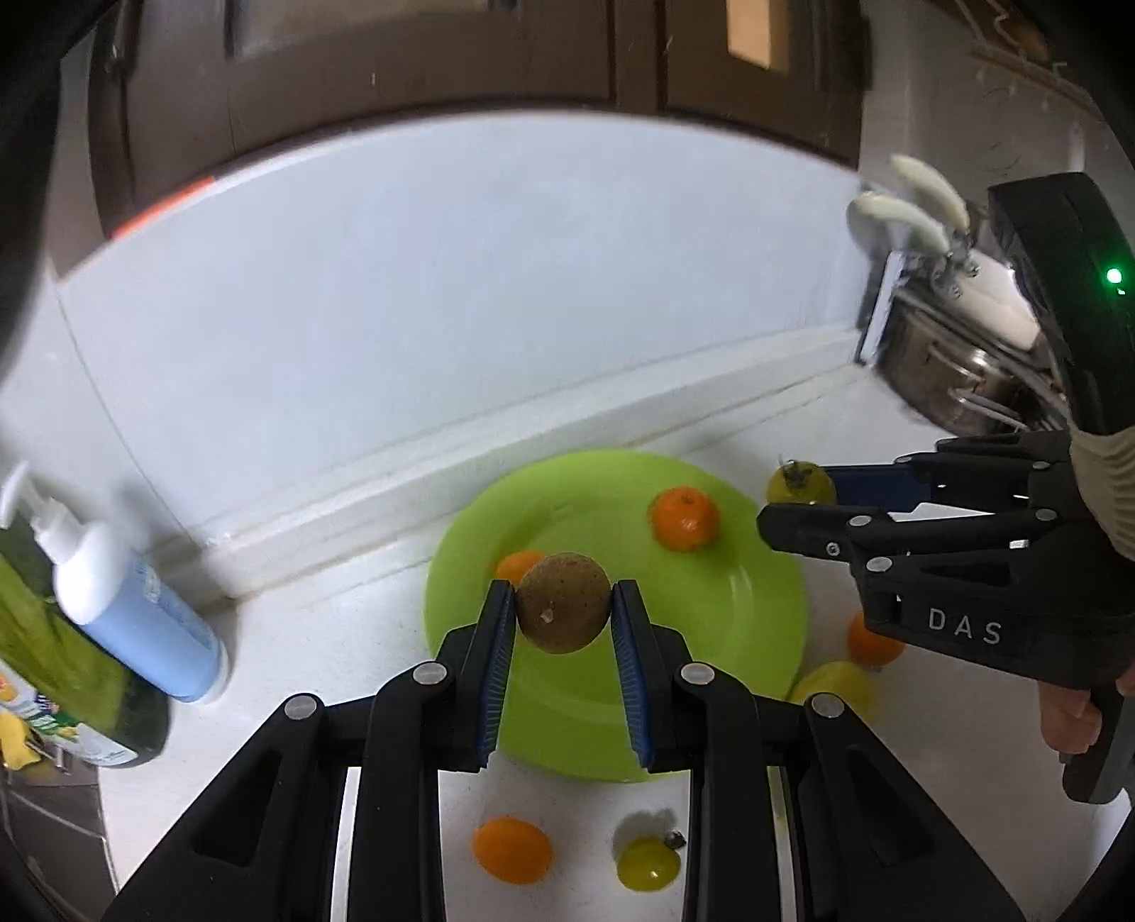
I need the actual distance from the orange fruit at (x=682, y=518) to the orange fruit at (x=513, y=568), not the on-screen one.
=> 102 mm.
